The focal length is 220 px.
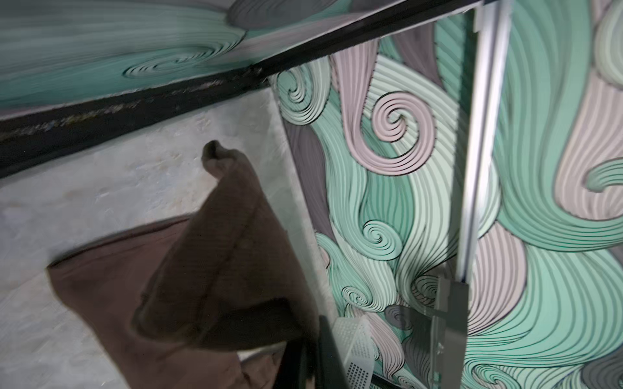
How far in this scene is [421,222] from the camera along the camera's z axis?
0.513 meters

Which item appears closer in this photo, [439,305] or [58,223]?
[58,223]

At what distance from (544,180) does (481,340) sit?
1.509ft

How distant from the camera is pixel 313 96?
487 mm

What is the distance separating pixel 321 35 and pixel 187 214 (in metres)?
0.368

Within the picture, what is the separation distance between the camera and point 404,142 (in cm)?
43.9

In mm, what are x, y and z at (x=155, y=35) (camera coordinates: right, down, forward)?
(-112, -114, 161)

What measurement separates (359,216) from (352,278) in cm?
26.4

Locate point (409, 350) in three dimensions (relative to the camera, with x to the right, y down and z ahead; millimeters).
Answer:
(368, 506, 784)

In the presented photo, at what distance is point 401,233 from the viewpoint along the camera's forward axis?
557 mm

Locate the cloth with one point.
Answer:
[218, 269]

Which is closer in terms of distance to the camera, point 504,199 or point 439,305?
point 504,199

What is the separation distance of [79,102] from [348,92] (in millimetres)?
420

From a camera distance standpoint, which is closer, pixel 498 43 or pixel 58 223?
pixel 58 223

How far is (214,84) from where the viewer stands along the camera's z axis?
0.434m

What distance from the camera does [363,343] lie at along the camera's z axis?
0.904 metres

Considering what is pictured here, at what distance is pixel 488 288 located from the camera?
50.1cm

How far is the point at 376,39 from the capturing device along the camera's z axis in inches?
14.78
